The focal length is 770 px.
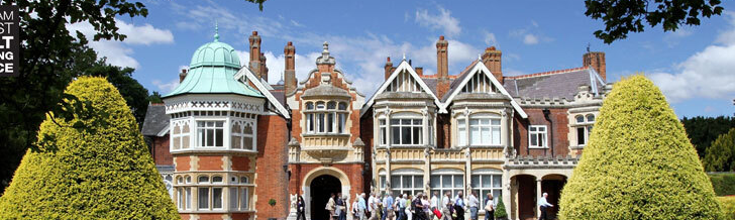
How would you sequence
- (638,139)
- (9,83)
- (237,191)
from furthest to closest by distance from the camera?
(237,191) → (638,139) → (9,83)

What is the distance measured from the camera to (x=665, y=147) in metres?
18.1

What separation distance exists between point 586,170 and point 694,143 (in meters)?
57.6

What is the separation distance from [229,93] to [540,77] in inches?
721

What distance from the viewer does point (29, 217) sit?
1543cm

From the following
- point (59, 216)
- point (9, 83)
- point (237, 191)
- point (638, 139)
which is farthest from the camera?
point (237, 191)

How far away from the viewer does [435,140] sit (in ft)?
126

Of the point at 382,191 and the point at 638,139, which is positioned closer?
the point at 638,139

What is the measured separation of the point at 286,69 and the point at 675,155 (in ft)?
79.2

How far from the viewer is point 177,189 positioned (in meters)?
36.5

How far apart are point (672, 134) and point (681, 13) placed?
31.0 ft

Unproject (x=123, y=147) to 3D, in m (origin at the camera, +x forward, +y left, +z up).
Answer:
(16.33, 5.18, -0.80)

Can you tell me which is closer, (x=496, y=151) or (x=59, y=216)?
(x=59, y=216)

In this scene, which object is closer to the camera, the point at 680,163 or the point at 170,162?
the point at 680,163

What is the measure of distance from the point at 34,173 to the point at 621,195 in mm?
12860

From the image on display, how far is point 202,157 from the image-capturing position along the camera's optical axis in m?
36.1

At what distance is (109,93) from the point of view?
674 inches

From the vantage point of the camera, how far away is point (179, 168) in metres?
36.4

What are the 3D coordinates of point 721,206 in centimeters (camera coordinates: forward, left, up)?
(1829, -839, -229)

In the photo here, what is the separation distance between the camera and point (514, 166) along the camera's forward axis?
38.1m

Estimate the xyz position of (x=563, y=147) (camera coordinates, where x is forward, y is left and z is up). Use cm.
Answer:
(4076, -1038, -200)

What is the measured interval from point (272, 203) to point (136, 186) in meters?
20.6

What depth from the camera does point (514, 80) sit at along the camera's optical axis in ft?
147
